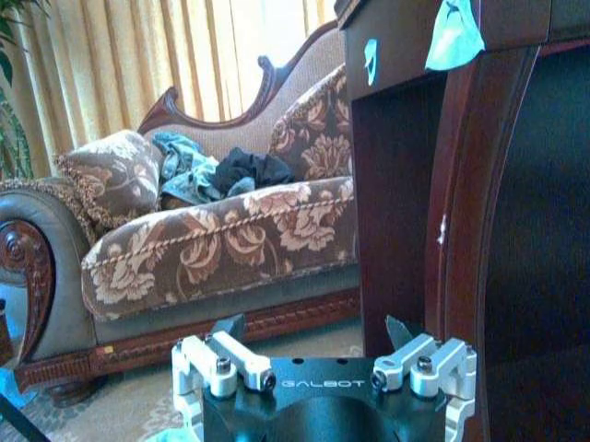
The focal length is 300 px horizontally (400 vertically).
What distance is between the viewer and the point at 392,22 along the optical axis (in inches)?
17.52

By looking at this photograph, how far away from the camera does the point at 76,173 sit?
40.37 inches

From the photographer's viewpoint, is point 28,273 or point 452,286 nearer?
point 452,286

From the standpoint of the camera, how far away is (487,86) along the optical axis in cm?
30.6

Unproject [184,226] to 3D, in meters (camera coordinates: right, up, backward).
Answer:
(-0.375, -0.004, -0.993)

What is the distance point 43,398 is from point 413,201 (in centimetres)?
144.9

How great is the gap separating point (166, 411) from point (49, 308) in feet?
1.569

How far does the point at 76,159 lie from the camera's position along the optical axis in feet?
3.433

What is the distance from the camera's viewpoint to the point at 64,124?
226.4cm

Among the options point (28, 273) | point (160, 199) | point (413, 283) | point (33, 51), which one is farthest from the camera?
point (33, 51)

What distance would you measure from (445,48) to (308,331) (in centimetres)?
104.9

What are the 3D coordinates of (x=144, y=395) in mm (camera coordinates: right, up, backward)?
(-558, -464, -1080)

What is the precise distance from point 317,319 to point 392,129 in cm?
62.9

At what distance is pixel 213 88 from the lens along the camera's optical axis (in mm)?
2361

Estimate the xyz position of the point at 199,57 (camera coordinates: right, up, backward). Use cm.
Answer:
(-76.5, 98.1, -232.5)

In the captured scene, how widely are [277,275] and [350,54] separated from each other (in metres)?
0.572

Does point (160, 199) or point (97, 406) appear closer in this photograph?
point (97, 406)

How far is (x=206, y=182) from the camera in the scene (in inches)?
56.50

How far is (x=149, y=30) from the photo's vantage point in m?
2.258

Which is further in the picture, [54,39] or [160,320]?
[54,39]

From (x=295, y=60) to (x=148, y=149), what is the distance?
38.35 inches

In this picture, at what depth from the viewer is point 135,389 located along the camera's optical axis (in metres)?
1.112

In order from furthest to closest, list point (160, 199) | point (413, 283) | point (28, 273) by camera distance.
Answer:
point (160, 199), point (28, 273), point (413, 283)
